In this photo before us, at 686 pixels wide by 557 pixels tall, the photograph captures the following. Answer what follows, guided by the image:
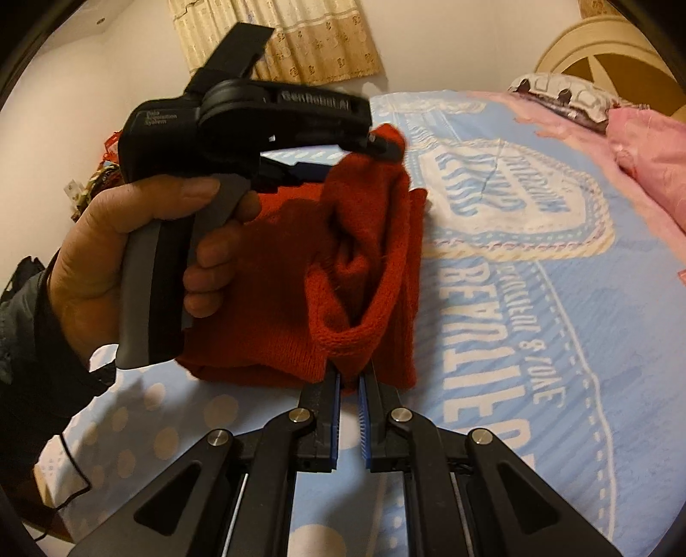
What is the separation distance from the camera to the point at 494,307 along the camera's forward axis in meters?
0.17

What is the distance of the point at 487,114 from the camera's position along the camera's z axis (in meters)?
0.49

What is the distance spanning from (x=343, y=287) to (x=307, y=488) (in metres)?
0.11

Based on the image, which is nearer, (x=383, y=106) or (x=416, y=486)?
(x=416, y=486)

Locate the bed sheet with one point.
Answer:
(536,321)

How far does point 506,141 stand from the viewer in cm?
36.0

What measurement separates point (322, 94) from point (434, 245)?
0.549 ft

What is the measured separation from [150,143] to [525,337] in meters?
0.23

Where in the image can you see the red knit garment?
[352, 257]

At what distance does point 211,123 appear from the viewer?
8.1 cm

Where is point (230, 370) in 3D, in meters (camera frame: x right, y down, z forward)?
(-0.081, 0.053, 0.168)

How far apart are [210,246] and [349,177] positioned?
3.23 inches

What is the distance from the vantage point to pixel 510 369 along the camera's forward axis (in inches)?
5.07

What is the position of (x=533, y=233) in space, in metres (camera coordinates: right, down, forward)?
(0.186, -0.061, 0.207)

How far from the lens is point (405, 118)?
0.54 metres

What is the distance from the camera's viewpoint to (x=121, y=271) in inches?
3.74

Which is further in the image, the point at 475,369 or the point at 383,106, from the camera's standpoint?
the point at 383,106

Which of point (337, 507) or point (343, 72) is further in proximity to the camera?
point (343, 72)

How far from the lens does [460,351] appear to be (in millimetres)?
150
